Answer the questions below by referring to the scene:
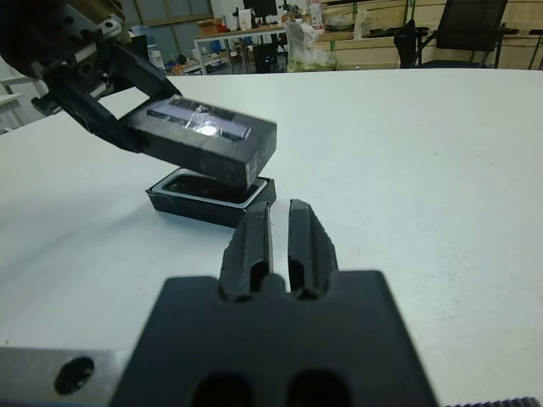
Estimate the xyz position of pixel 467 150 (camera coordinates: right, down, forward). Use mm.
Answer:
(191, -69, 257)

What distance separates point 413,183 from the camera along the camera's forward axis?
0.22 m

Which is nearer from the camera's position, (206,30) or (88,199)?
(88,199)

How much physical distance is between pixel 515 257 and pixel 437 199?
2.60 inches

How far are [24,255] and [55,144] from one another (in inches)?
13.79

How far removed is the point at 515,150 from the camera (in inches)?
9.74

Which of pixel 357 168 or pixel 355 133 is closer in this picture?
pixel 357 168

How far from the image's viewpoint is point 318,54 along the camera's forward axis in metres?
2.33

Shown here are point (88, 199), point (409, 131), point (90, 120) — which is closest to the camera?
point (90, 120)

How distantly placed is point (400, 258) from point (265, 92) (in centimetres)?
50.7

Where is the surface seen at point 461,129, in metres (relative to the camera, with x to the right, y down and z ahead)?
(0.215, -0.105, 0.297)

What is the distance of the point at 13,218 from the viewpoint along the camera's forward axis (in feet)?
0.85

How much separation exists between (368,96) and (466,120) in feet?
0.56

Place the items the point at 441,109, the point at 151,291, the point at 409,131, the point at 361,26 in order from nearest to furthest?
the point at 151,291 < the point at 409,131 < the point at 441,109 < the point at 361,26

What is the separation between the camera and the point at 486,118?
313mm

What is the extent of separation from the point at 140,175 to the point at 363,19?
119.15 inches

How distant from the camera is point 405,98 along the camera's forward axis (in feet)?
1.33

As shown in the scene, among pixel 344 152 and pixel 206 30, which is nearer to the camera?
pixel 344 152

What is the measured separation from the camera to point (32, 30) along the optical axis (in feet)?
0.57

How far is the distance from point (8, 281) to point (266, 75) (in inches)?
27.91

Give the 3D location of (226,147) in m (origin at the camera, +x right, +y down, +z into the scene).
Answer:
(-0.040, -0.051, 0.184)

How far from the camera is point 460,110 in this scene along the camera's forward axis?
1.119ft

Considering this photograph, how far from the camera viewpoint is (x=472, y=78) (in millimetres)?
457
